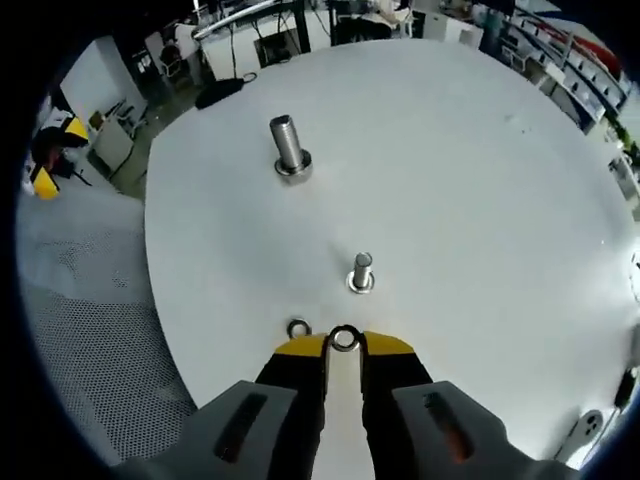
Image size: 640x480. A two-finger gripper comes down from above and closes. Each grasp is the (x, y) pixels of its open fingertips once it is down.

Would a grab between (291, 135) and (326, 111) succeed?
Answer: No

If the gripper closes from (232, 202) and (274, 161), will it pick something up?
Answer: No

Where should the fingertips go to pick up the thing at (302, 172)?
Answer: [[267, 163], [310, 133]]

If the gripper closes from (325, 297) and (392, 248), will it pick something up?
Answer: Yes

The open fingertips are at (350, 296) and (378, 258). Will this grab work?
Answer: Yes

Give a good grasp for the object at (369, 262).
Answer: [[360, 298], [362, 251]]

